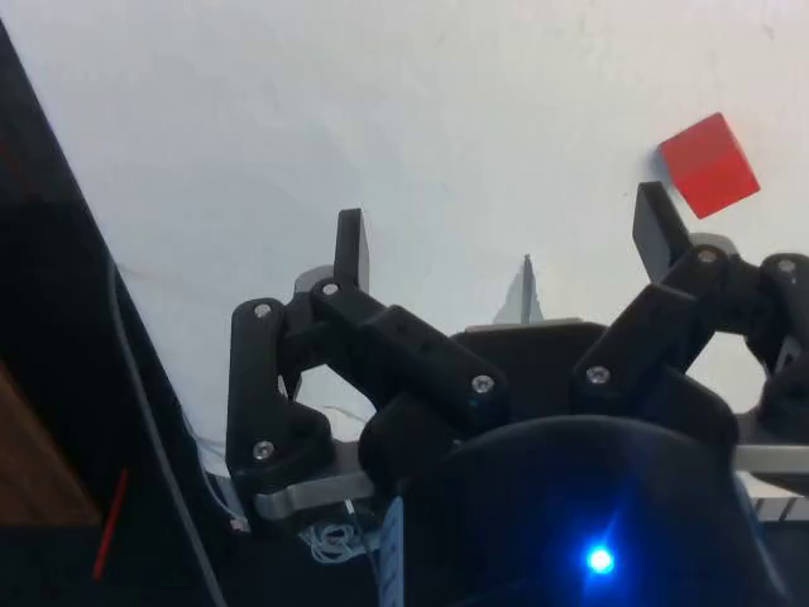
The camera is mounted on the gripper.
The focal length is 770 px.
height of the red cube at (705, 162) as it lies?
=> About 0.052 m.
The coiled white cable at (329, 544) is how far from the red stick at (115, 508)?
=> About 0.350 m.
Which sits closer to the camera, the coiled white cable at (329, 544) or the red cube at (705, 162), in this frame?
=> The red cube.
